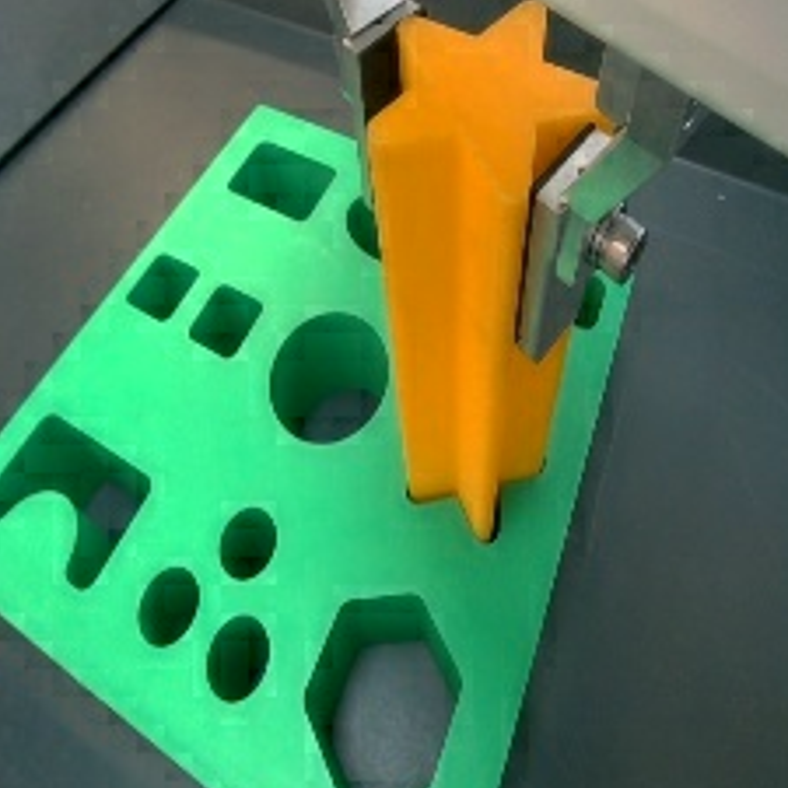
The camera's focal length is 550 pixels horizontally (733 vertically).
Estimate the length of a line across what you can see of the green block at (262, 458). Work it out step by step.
Actual size ≈ 22.1 cm
Edge pixels: (68, 353), (546, 611)
Size in pixels = √((546 - 68)² + (611 - 353)²) = 543 px
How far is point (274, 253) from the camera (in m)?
0.27
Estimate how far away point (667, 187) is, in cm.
35.8
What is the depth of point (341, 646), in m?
0.21
